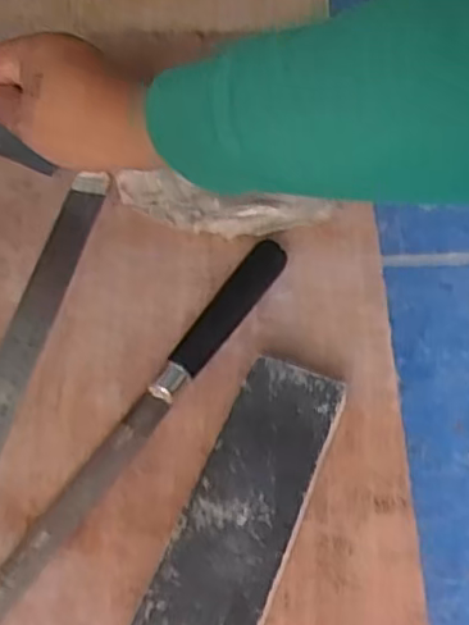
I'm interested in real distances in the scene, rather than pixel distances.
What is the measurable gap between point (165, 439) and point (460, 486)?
753 millimetres

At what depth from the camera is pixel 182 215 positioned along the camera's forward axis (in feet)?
1.779

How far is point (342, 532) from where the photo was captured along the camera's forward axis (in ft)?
1.355

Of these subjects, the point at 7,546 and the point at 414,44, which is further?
the point at 7,546

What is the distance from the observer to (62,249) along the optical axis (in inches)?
21.51

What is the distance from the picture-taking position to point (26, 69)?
1.450 ft

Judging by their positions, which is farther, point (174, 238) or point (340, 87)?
point (174, 238)

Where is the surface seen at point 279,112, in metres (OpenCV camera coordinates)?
(0.022, -0.097, 0.373)

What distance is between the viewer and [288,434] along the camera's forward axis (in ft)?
1.395

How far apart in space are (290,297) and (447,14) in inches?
9.42

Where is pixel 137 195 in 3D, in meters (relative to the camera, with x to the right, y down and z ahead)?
(-0.069, -0.084, 0.557)

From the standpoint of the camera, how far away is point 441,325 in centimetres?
126.6

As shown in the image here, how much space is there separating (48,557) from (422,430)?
82.7cm

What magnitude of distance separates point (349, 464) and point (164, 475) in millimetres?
104

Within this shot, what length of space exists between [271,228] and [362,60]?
207 millimetres

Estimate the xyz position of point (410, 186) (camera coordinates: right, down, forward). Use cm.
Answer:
(8.1, -5.8, 35.5)

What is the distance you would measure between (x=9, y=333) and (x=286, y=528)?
8.61 inches

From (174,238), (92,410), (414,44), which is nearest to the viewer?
(414,44)

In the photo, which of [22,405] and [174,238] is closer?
[22,405]

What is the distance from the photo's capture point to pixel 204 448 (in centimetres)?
44.5

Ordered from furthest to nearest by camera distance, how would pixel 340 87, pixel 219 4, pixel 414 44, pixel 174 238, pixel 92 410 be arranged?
pixel 219 4, pixel 174 238, pixel 92 410, pixel 340 87, pixel 414 44

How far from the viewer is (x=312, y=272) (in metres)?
0.517

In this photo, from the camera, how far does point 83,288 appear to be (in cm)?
51.6
